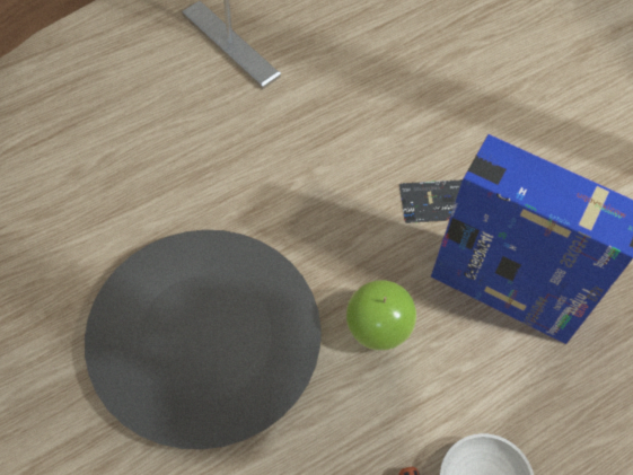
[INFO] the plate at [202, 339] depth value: 91 cm
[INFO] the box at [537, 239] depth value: 79 cm
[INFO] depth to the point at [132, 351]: 90 cm
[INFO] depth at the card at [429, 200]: 100 cm
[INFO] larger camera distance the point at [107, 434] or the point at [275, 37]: The point at [275, 37]
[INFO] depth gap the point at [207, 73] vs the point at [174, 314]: 16 cm
